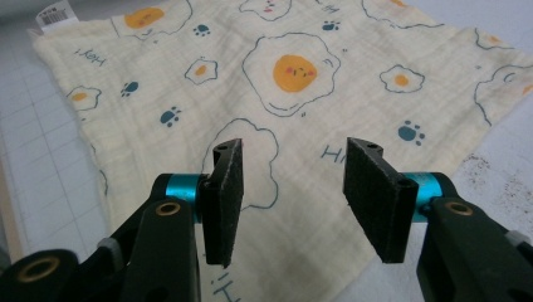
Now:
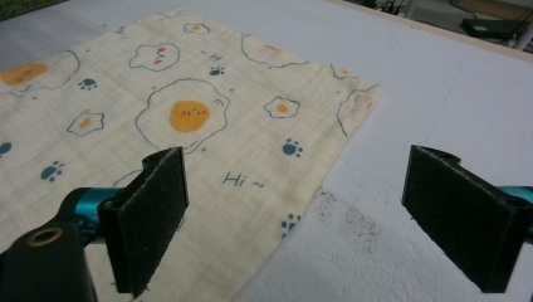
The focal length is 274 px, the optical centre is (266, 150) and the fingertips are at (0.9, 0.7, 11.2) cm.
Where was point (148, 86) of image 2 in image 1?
[258, 36]
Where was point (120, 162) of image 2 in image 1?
[226, 114]
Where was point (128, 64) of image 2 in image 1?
[239, 9]
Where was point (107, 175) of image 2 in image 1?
[213, 126]
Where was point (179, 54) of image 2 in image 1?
[290, 4]
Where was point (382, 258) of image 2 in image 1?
out of view
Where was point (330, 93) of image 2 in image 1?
[467, 67]
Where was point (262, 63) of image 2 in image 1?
[383, 20]
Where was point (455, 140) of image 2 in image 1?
out of view
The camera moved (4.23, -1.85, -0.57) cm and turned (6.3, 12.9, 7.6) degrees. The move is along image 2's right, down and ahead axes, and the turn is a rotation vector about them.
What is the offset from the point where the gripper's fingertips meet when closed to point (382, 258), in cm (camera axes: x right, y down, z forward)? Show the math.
Same point in image 1: out of view, so can't triangulate
Depth ≈ 15.1 cm
Right of the camera = (x - centre x) * depth / focal length = (382 - 266) * 15.1 / 274 = 6.4 cm
Down from the camera = (y - centre y) * depth / focal length = (258 - 150) * 15.1 / 274 = 6.0 cm
Offset = (right, down, depth) - fingertips = (6.4, 6.0, 15.1) - (0.9, 0.7, 11.2) = (5.5, 5.3, 3.9) cm
Would closing now pinch that exact spot? no
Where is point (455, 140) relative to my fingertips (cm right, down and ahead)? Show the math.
Same point in image 1: out of view, so can't triangulate
Depth ≈ 21.2 cm
Right of the camera ≈ 14.8 cm
Down from the camera ≈ -0.8 cm
Offset = (right, down, depth) - fingertips = (14.8, -0.8, 21.2) - (0.9, 0.7, 11.2) = (13.9, -1.5, 10.0) cm
Would closing now pinch that exact spot? no
